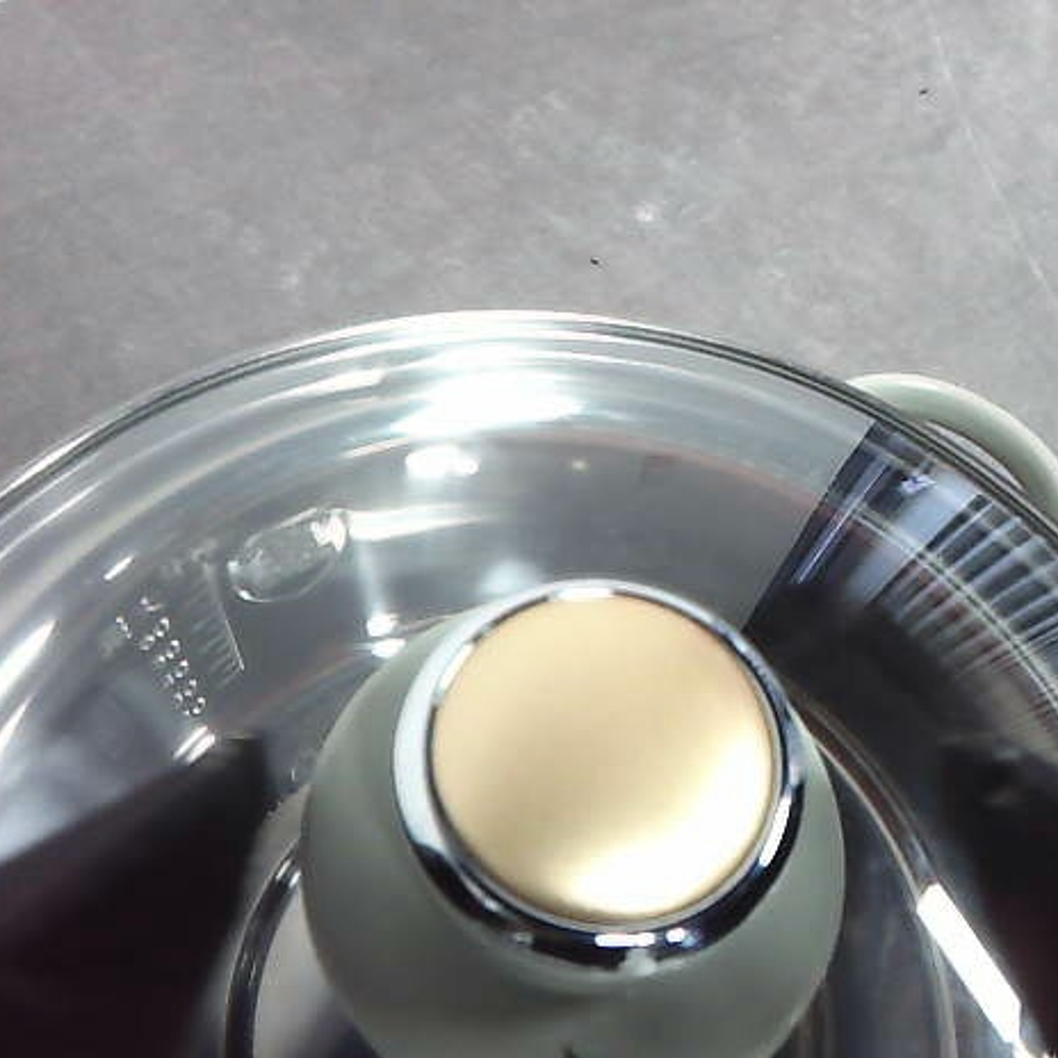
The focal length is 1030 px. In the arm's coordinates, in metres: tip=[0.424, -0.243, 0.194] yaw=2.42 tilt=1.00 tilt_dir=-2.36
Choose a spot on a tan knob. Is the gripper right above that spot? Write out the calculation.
Tan knob: at (603, 746)
Spot straight below the gripper: (606, 757)
Error right in the image ~ -0.002 m
Error up in the image ~ -0.006 m
Image right, in the arm's axes = (cos(yaw), sin(yaw)) = (cos(2.42), sin(2.42)) = (-0.751, 0.661)
Image up, in the arm's axes = (-sin(yaw), cos(yaw)) = (-0.661, -0.751)
Move = error right * image right + error up * image up = -0.002 * (-0.751, 0.661) + (-0.006) * (-0.661, -0.751) = (0.005, 0.003) m
New position = tip + move = (0.424, -0.243) + (0.005, 0.003) = (0.429, -0.240) m
Length of the move = sqrt(0.005**2 + 0.003**2) = 0.006 m
Lined up (within 0.02 m)? 0.006 < 0.02, so yes
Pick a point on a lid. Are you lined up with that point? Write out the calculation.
Lid: at (204, 571)
Spot straight below the gripper: (606, 757)
Error right in the image ~ -0.071 m
Error up in the image ~ 0.055 m
Image right, in the arm's axes = (cos(yaw), sin(yaw)) = (cos(2.42), sin(2.42)) = (-0.751, 0.661)
Image up, in the arm's axes = (-sin(yaw), cos(yaw)) = (-0.661, -0.751)
Move = error right * image right + error up * image up = -0.071 * (-0.751, 0.661) + 0.055 * (-0.661, -0.751) = (0.017, -0.088) m
New position = tip + move = (0.424, -0.243) + (0.017, -0.088) = (0.441, -0.331) m
Length of the move = sqrt(0.017**2 + (-0.088)**2) = 0.090 m
Lined up (within 0.02 m)? 0.090 >= 0.02, so no
